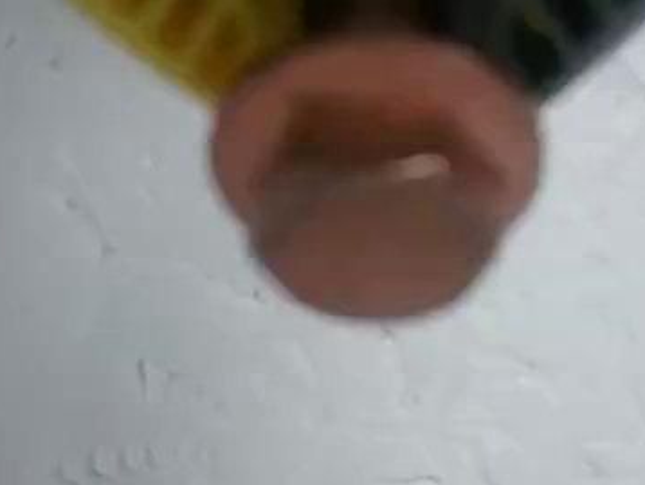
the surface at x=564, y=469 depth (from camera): 19.4 centimetres
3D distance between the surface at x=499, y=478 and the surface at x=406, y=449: 2.5 centimetres
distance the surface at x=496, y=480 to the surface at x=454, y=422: 1.8 centimetres
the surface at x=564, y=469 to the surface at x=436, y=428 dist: 3.4 centimetres
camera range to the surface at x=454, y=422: 19.6 centimetres
